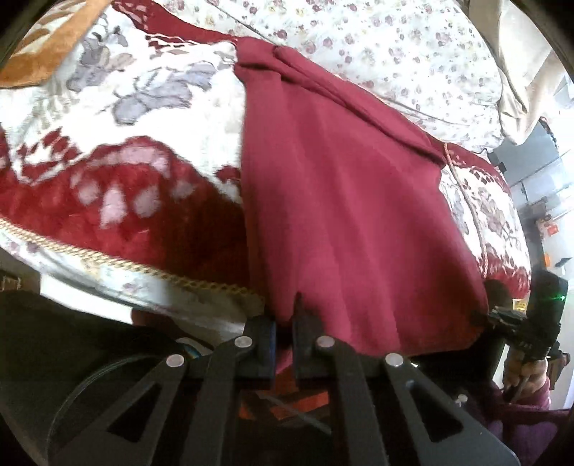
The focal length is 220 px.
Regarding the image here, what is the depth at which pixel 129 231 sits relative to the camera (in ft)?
0.424

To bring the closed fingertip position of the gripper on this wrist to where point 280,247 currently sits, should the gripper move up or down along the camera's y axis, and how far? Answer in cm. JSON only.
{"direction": "up", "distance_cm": 3.1}

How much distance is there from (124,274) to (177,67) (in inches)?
10.24

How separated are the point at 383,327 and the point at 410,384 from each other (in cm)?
10.6

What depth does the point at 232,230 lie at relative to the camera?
0.162m

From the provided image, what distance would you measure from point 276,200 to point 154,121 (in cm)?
13.4

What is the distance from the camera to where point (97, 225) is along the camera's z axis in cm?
11.7

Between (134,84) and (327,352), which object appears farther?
(134,84)

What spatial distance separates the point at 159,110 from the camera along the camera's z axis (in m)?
0.150

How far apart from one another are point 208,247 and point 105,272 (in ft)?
0.303

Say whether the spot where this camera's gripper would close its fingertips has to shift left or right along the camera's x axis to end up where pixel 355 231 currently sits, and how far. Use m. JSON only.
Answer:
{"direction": "right", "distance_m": 0.057}

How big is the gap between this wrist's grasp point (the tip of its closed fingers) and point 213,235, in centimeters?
6.9

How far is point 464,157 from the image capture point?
1.716ft

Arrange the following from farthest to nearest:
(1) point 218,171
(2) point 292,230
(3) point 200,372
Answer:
(1) point 218,171, (2) point 292,230, (3) point 200,372

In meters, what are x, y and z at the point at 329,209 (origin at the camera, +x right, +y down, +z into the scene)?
(0.036, -0.024, 0.170)

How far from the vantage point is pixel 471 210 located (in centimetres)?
41.6

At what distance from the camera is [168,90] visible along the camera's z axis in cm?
16.1

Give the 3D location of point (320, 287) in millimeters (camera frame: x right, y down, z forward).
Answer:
(20, 27, 121)

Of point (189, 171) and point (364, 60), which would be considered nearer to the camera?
point (189, 171)

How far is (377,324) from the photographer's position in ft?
0.492

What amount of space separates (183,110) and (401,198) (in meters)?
0.231

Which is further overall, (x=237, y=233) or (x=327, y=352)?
(x=237, y=233)

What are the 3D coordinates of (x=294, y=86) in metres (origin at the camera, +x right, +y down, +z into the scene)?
(0.013, -0.192, 0.227)

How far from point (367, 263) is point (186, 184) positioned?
150 millimetres

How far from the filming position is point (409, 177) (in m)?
0.227

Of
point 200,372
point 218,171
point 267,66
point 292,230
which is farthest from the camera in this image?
point 267,66

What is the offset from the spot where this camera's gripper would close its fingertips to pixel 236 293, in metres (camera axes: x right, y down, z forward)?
(-0.038, 0.009, 0.043)
